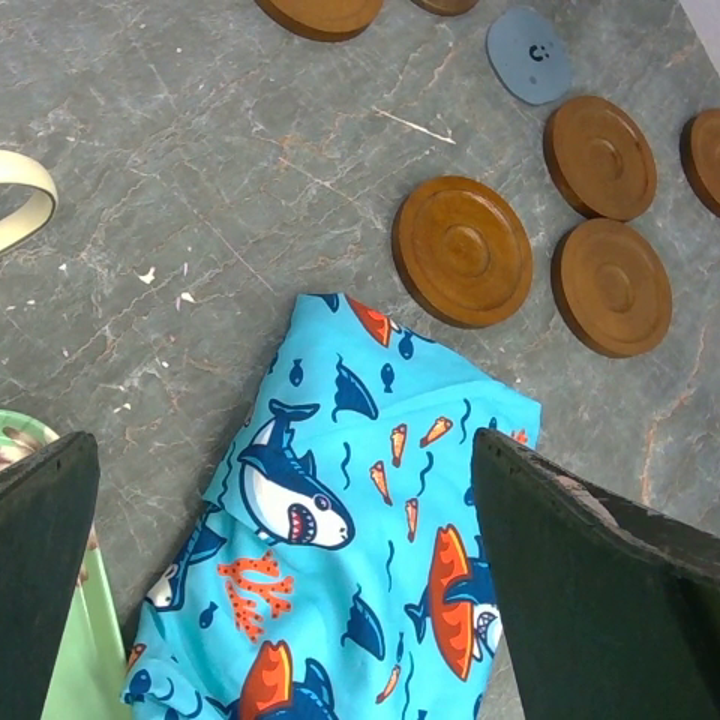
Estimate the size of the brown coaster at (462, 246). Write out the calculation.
Real size ~ 10.7 cm
Opposite edges: (416, 190), (509, 315)
Size in pixels = sqrt((509 - 416)**2 + (315 - 190)**2) = 156 px
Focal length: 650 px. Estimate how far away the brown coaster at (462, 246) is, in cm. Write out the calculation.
Distance = focal length * real size / size in pixels = 650 * 10.7 / 156 = 44.6 cm
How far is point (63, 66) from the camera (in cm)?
38.0
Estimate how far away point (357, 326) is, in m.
0.367
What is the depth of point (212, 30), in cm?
42.2
